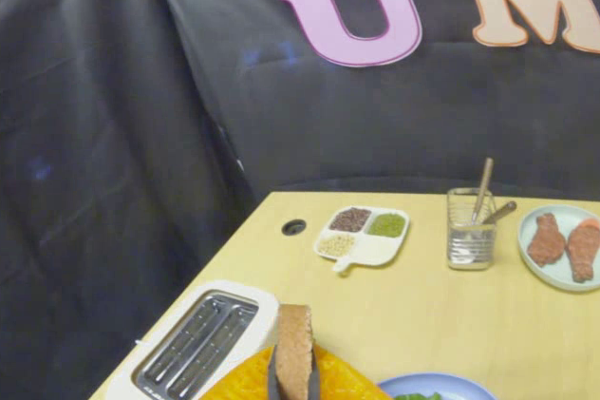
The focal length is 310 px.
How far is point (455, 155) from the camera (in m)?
0.626
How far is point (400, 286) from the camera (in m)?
0.454
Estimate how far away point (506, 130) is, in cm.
52.1
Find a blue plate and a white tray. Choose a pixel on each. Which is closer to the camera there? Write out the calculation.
Blue plate: at (464, 394), depth: about 26.2 cm
White tray: at (371, 252), depth: about 51.5 cm
Comparison: 26.2 < 51.5
Closer: blue plate
